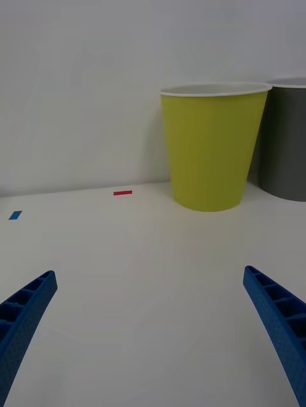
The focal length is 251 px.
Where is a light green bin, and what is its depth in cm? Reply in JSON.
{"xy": [213, 150], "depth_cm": 44.9}
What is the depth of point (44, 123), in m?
0.570
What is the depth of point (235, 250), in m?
0.411
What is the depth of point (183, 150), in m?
0.471
